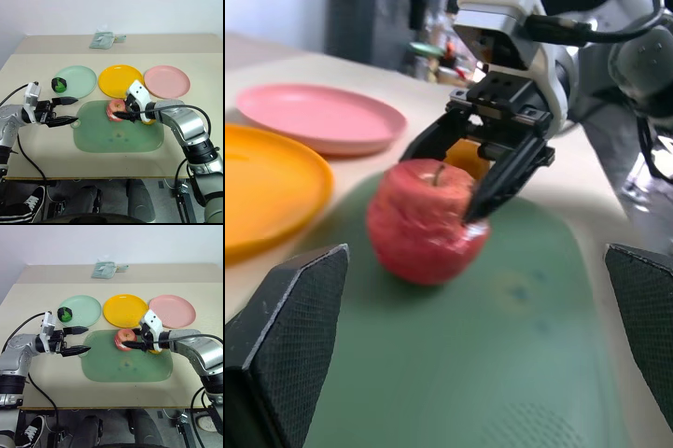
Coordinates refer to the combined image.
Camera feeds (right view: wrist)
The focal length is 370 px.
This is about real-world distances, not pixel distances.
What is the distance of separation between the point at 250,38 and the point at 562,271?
855 mm

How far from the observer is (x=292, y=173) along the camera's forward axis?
33.2 centimetres

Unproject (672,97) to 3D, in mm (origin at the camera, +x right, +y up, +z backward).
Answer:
(191, 108, -313)

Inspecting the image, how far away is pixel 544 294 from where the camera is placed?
27.1 cm

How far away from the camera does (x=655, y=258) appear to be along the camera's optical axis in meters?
0.08

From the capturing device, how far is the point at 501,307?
0.25 m

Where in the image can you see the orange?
(467, 157)

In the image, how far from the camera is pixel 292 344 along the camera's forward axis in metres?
0.07

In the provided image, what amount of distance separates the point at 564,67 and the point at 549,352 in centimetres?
18.9

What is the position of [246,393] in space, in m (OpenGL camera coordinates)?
(-0.032, -0.027, -0.056)

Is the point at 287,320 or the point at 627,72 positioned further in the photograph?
the point at 627,72

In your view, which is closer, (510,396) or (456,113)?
(510,396)

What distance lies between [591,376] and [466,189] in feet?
0.44

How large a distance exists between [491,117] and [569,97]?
0.06 m

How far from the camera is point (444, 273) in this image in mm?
235

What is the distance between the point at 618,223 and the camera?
0.40 meters

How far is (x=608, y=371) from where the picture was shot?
22.4 cm

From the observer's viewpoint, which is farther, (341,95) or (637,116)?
(341,95)
